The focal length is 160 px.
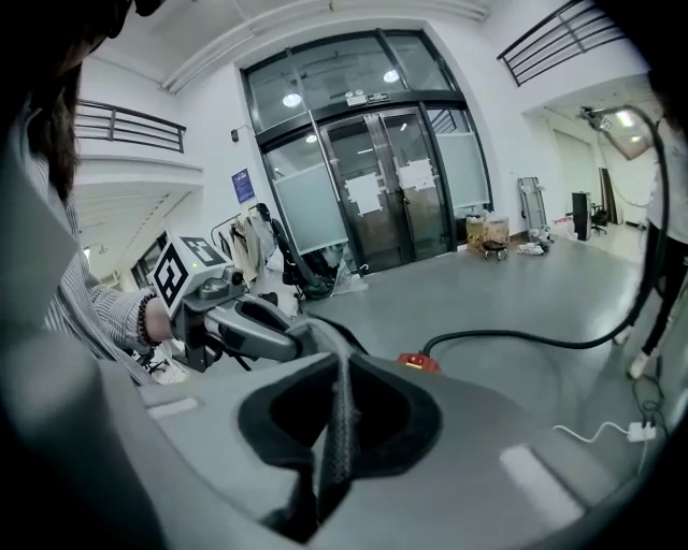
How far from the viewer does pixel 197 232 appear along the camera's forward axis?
221.8cm

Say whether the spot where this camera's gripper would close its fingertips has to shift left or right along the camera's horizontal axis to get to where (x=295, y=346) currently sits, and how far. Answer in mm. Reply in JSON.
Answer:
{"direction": "left", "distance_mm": 45}

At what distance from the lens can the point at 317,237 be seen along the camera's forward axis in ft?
8.448

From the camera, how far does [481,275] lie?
5.335 feet

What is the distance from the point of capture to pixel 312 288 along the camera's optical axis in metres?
2.336

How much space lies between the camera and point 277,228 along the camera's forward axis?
6.650 ft

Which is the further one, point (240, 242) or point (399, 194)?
point (399, 194)

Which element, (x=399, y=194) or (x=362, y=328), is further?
(x=399, y=194)

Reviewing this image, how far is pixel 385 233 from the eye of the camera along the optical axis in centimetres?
248.8

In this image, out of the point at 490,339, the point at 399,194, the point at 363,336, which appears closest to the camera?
the point at 490,339

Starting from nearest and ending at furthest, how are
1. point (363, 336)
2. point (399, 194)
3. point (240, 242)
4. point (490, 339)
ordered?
point (490, 339) → point (363, 336) → point (240, 242) → point (399, 194)

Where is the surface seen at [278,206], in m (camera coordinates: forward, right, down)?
(2.381, -1.044, -1.074)

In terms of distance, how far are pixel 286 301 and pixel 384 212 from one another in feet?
6.396

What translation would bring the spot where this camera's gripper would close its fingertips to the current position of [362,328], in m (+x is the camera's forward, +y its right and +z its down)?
(1.396, 0.182, 0.466)

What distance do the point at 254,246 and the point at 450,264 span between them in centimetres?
267.0

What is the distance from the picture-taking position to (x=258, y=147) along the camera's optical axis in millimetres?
2019

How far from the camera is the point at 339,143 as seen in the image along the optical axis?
2071 millimetres

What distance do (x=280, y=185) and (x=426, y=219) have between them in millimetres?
2414

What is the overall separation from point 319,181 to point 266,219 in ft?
3.324

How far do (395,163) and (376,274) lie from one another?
1.766 meters

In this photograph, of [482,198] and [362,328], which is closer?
[362,328]

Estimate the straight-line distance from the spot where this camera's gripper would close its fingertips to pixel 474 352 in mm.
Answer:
1239

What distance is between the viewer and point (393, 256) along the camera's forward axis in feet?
8.533

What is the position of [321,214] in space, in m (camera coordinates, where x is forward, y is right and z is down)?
(2.439, -0.352, -0.935)

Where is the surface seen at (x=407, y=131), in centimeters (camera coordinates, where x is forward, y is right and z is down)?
(196.1, 99.4, -223.4)

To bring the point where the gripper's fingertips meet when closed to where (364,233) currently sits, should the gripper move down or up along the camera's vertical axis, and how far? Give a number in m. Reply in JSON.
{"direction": "up", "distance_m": 0.689}

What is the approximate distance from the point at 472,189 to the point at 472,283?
1.895 meters
